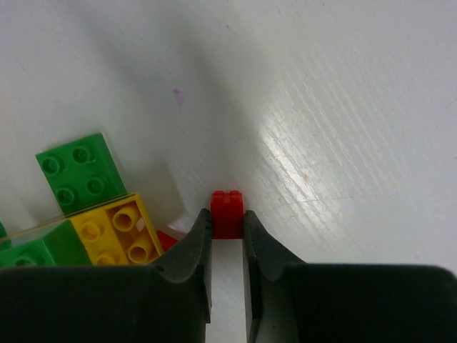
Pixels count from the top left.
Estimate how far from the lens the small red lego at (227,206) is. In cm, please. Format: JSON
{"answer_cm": 13.7}
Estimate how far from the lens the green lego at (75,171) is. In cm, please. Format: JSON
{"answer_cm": 13.6}
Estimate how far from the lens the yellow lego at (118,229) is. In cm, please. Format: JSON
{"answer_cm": 11.9}
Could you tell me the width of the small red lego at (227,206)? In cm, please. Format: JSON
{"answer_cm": 1.5}
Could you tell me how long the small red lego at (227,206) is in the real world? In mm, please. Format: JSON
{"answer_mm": 24}
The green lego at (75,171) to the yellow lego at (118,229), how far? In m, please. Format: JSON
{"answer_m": 0.041}
